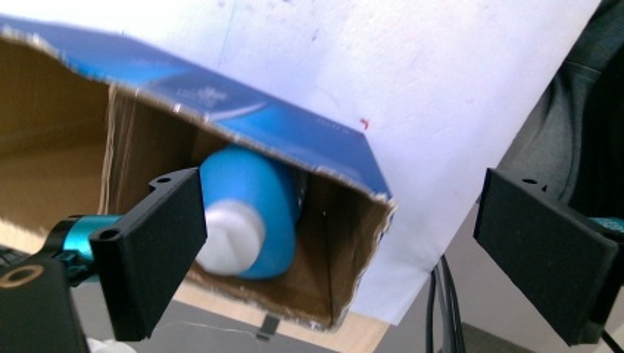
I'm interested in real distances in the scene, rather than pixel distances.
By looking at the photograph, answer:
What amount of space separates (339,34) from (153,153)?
19.0 cm

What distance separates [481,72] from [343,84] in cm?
13.0

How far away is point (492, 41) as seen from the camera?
0.290 meters

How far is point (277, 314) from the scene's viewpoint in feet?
0.662

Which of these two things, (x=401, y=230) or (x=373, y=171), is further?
(x=401, y=230)

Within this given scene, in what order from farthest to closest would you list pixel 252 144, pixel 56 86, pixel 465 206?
pixel 465 206 > pixel 56 86 > pixel 252 144

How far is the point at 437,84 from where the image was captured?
0.997 feet

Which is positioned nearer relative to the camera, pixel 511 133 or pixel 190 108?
pixel 190 108

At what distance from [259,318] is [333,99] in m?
0.307

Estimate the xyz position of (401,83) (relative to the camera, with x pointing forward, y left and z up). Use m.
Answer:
(0.305, -0.085, 0.089)

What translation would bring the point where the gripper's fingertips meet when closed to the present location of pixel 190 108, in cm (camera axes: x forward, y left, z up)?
(5.0, 7.2, 3.7)

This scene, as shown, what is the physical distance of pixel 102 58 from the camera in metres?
0.177

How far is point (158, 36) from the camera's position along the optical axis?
296 mm

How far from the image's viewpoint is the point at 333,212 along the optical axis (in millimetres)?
317

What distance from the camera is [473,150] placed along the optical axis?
32.5 cm

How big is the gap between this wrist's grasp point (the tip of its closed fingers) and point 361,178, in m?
0.066

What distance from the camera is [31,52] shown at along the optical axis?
215 mm

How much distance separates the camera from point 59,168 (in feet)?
0.786

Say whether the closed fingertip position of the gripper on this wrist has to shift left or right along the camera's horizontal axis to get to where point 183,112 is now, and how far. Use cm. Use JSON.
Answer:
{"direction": "left", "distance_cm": 7.3}

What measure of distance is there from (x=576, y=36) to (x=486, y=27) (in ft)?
0.268

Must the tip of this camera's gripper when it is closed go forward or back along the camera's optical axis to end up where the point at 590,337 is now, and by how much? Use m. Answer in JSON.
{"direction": "back", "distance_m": 0.043}

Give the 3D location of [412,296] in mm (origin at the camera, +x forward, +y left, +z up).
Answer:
(390, -123, -146)

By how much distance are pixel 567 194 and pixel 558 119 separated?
9.5 cm

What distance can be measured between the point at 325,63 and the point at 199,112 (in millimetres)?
172

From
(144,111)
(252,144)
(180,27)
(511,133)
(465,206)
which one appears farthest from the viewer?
(465,206)

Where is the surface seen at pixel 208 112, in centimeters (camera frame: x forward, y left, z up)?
(16.9, 5.5, 3.4)

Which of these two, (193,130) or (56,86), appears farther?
(193,130)
